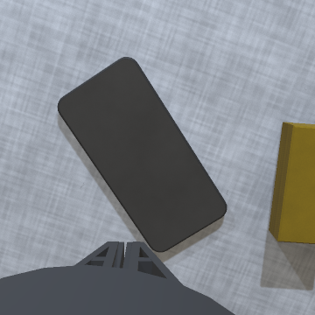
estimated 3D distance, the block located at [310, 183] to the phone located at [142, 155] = 13.5 centimetres.
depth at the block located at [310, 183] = 32.3 centimetres.
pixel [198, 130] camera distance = 34.4 centimetres.
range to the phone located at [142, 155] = 33.9 centimetres.
